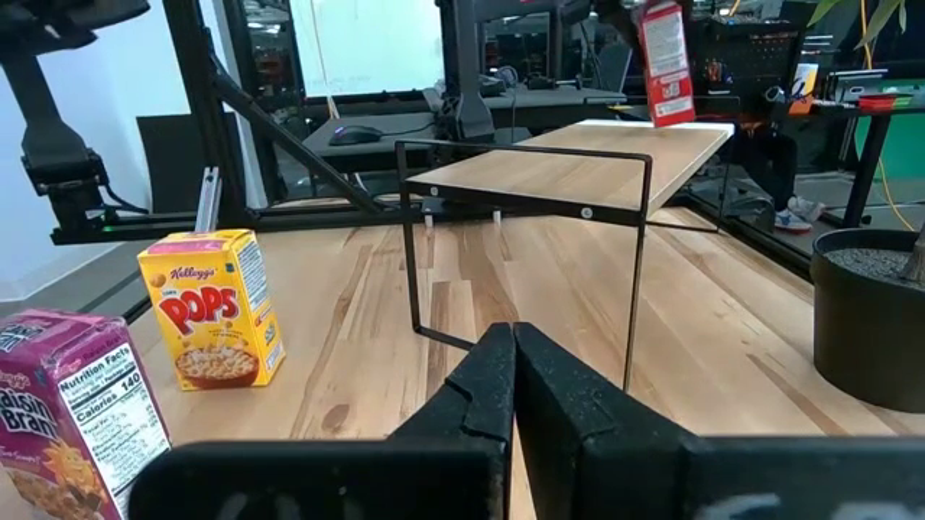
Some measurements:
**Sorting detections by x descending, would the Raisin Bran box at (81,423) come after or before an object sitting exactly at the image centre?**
After

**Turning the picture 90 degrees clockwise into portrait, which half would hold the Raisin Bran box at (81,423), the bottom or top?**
Top

